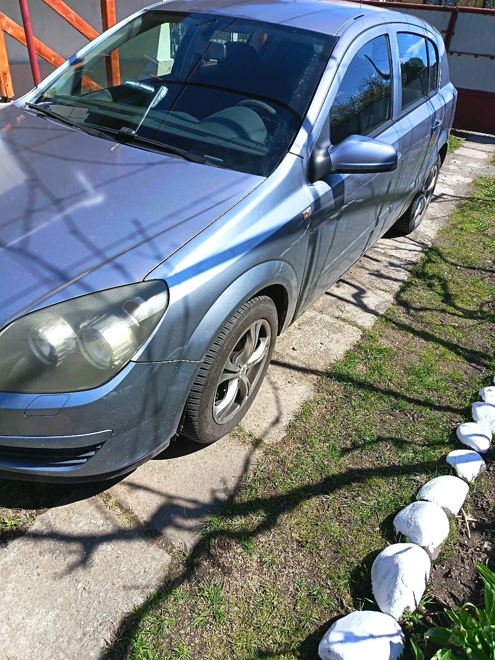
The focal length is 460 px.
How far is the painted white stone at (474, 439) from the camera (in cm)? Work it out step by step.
Edge pixels: (457, 428), (490, 446)
Real size ≈ 16.4 cm
Size in the image = √((490 − 457)² + (446 − 428)²) = 38 px
Distance = focal length × real size / size in the image = 460 × 16.4 / 38 = 198.5 cm
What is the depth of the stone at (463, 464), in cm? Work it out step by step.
Edge pixels: (451, 451), (474, 480)
Real size ≈ 15.0 cm
Size in the image = √((474 − 451)² + (480 − 451)²) = 37 px
Distance = focal length × real size / size in the image = 460 × 15.0 / 37 = 186.5 cm
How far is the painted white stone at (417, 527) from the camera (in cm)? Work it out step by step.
Edge pixels: (397, 513), (441, 548)
Real size ≈ 19.6 cm
Size in the image = √((441 − 397)² + (548 − 513)²) = 56 px
Distance = focal length × real size / size in the image = 460 × 19.6 / 56 = 161.0 cm
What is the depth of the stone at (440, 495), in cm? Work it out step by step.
Edge pixels: (422, 485), (461, 507)
Real size ≈ 16.7 cm
Size in the image = √((461 − 422)² + (507 − 485)²) = 45 px
Distance = focal length × real size / size in the image = 460 × 16.7 / 45 = 170.7 cm
